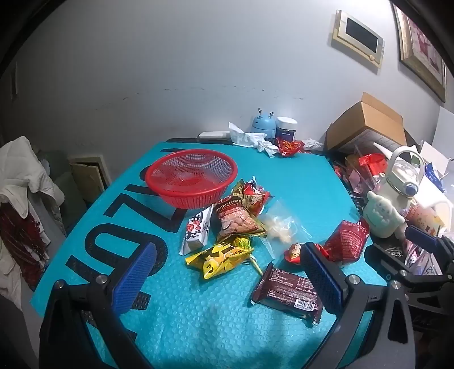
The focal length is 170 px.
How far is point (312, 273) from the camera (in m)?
0.09
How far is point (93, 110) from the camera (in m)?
0.59
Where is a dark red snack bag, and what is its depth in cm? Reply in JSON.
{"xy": [344, 246], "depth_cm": 18.5}
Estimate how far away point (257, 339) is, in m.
0.15
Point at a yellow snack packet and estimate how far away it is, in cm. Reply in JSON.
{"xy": [221, 258], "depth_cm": 20.3}
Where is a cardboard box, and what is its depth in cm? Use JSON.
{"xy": [352, 131], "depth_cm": 39.3}
